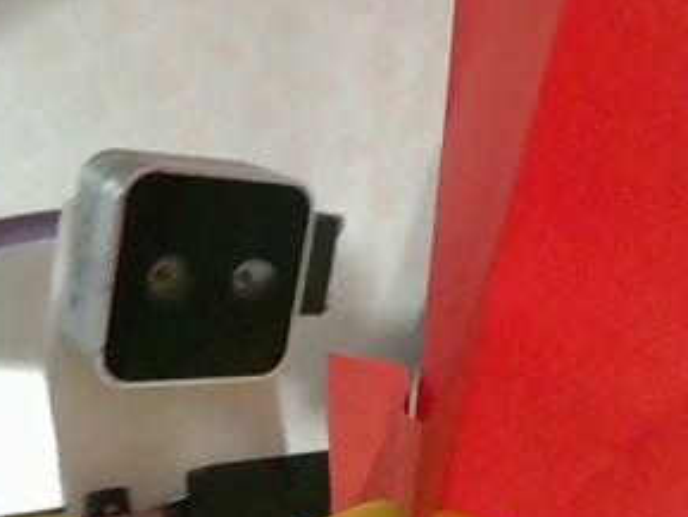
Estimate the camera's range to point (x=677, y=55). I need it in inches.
6.0 inches
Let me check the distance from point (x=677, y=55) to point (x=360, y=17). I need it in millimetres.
545 millimetres
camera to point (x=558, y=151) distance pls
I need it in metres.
0.154 metres
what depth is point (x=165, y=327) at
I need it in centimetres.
18.5 centimetres
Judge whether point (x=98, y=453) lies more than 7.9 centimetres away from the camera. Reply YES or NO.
YES
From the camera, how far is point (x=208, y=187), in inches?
7.2 inches
